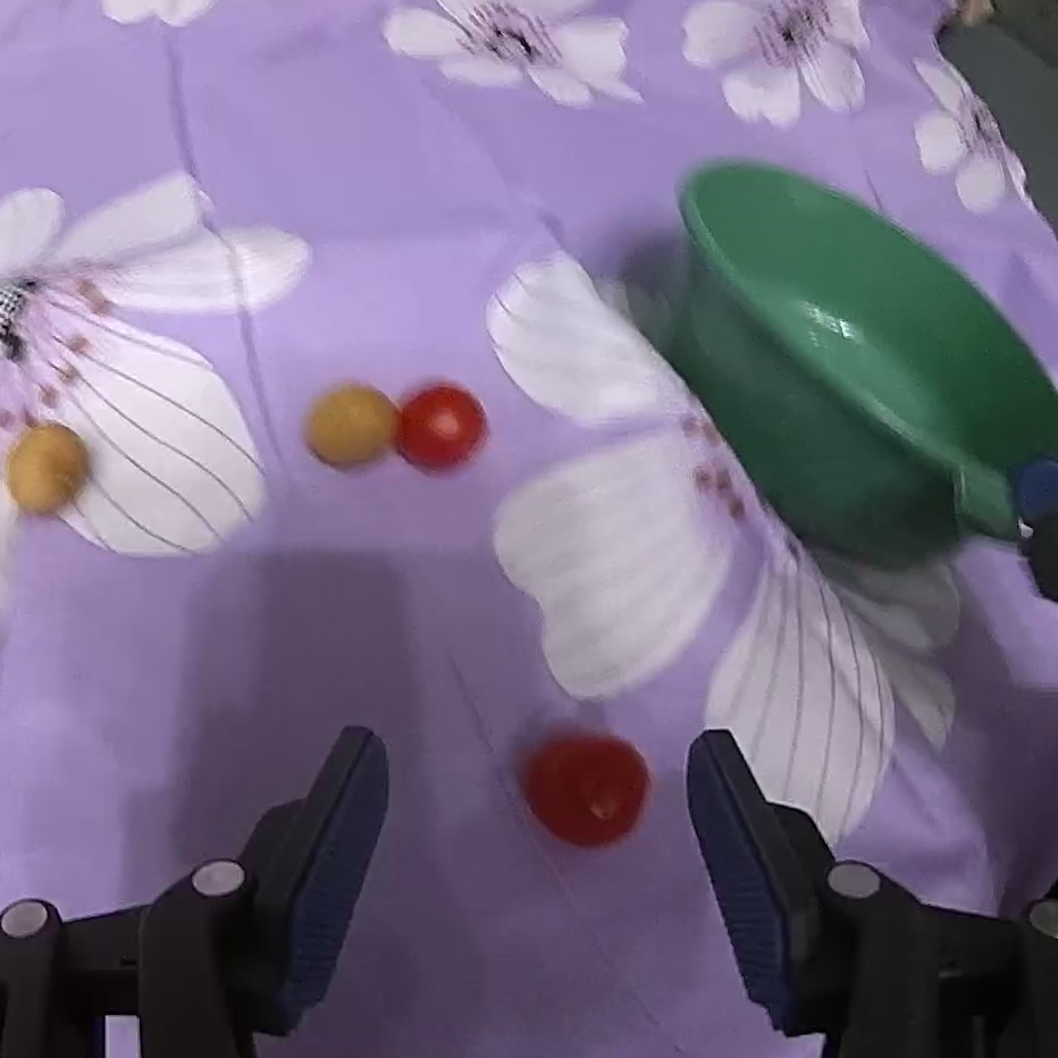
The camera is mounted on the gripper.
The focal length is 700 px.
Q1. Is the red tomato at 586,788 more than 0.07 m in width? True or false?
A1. false

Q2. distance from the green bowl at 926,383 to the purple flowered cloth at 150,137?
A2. 44.0 cm

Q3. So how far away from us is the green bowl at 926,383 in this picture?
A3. 33.2 cm

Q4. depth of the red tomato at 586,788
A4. 15.3 cm

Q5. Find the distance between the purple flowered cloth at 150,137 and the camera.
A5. 27.0 cm

